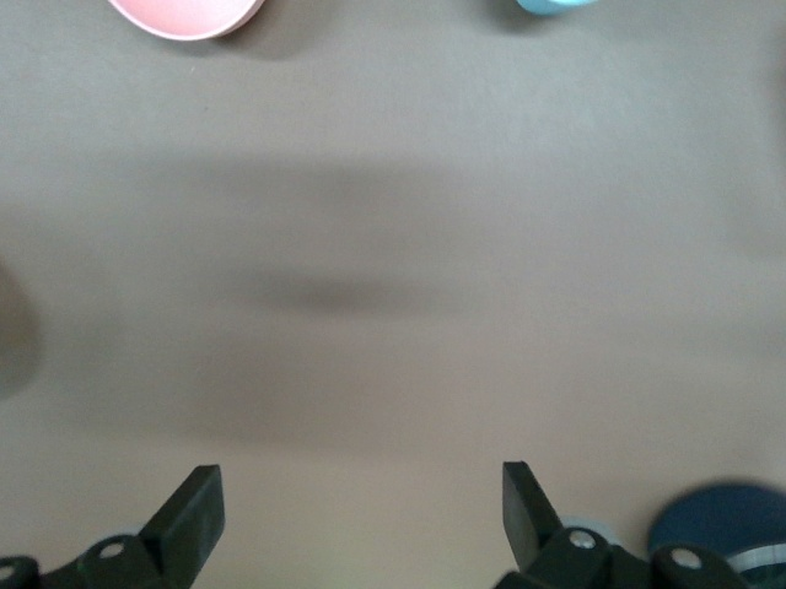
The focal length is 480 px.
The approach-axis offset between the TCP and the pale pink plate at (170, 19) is 22.7 cm.
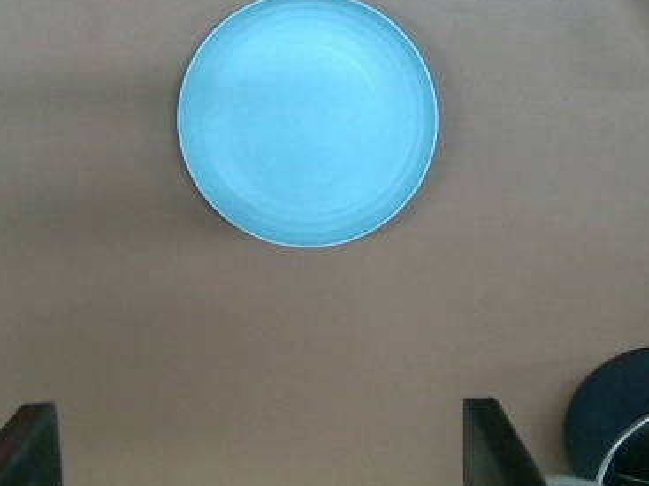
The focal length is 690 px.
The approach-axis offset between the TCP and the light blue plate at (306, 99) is 38.3 cm.
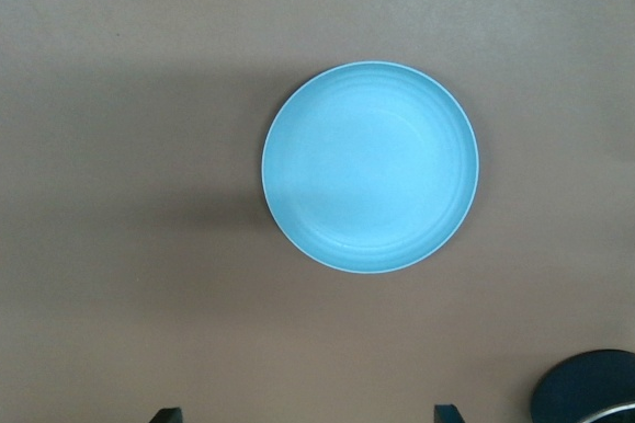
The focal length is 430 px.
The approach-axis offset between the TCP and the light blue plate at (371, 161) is 25.5 cm.
